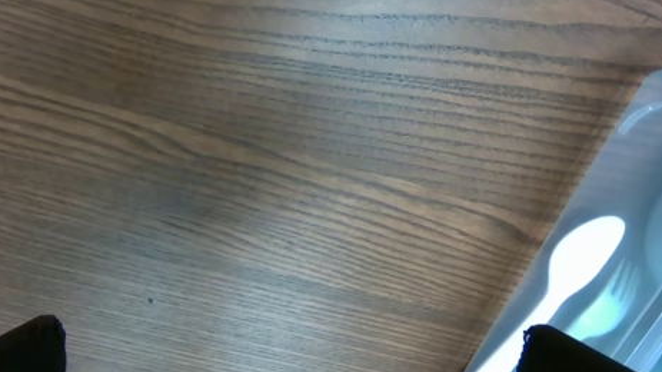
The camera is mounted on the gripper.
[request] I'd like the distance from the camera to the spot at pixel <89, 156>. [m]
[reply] approx. 0.233 metres
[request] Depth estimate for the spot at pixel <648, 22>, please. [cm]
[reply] approx. 25.3 centimetres
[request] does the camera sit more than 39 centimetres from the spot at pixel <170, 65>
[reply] nope
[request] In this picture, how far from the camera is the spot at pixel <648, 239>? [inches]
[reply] approx. 11.6 inches
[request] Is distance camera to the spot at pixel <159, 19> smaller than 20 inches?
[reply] yep
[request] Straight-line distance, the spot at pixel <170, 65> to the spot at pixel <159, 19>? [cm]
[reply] approx. 2.2 centimetres
